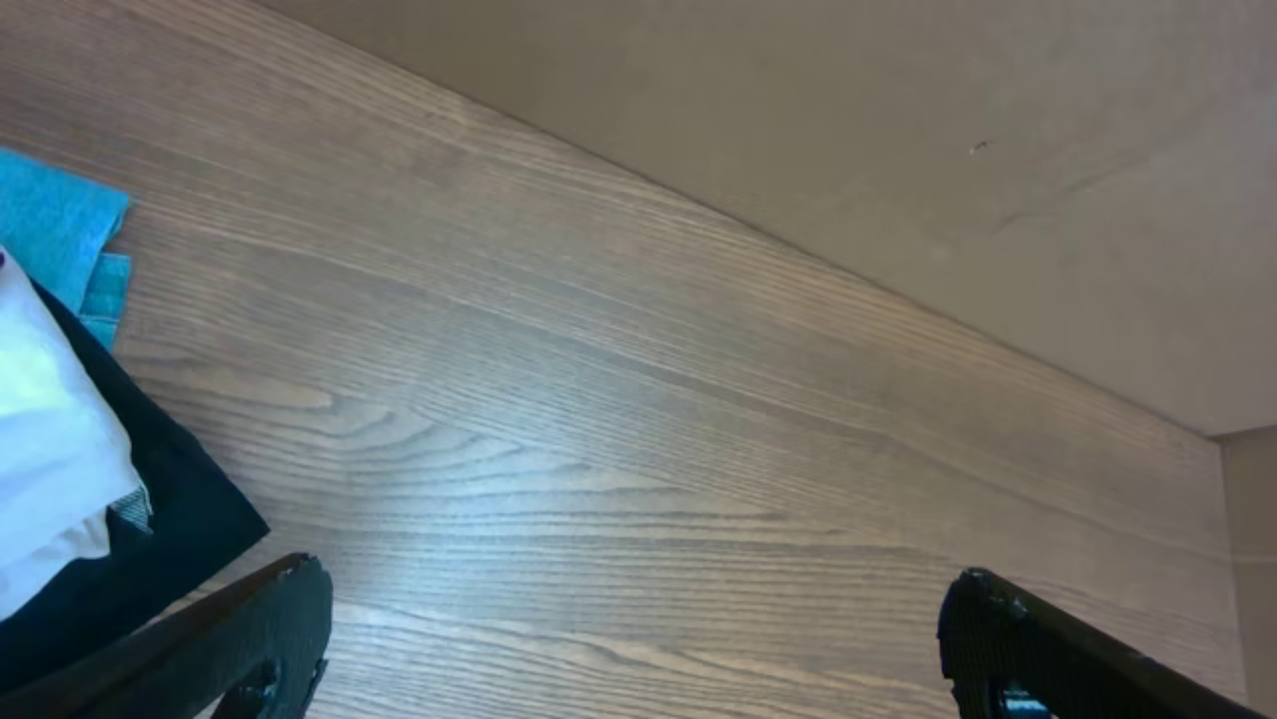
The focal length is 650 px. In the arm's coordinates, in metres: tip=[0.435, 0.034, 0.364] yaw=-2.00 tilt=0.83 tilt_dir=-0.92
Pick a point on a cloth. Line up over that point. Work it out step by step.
Cloth: pixel (68, 472)
Going straight down, the gripper lands at: (368, 540)
Error right in the image ≈ -0.135 m
Error up in the image ≈ 0.031 m
Image right, in the arm's axes = (cos(yaw), sin(yaw)) = (cos(-2.00), sin(-2.00)) = (-0.416, -0.909)
Image up, in the arm's axes = (-sin(yaw), cos(yaw)) = (0.909, -0.416)
Move = error right * image right + error up * image up = -0.135 * (-0.416, -0.909) + 0.031 * (0.909, -0.416) = (0.084, 0.110) m
Goal = tip + move = (0.435, 0.034) + (0.084, 0.110) = (0.519, 0.144) m
Length of the move = sqrt(0.084^2 + 0.110^2) = 0.138 m
Lined up already (within 0.02 m)? 0.138 >= 0.02, so no
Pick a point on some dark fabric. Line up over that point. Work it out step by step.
Dark fabric: pixel (108, 592)
Going straight down, the gripper lands at: (368, 540)
Error right in the image ≈ -0.125 m
Error up in the image ≈ -0.025 m
Image right, in the arm's axes = (cos(yaw), sin(yaw)) = (cos(-2.00), sin(-2.00)) = (-0.416, -0.909)
Image up, in the arm's axes = (-sin(yaw), cos(yaw)) = (0.909, -0.416)
Move = error right * image right + error up * image up = -0.125 * (-0.416, -0.909) + (-0.025) * (0.909, -0.416) = (0.029, 0.124) m
Goal = tip + move = (0.435, 0.034) + (0.029, 0.124) = (0.464, 0.158) m
Length of the move = sqrt(0.029^2 + 0.124^2) = 0.127 m
Lined up already (within 0.02 m)? 0.127 >= 0.02, so no
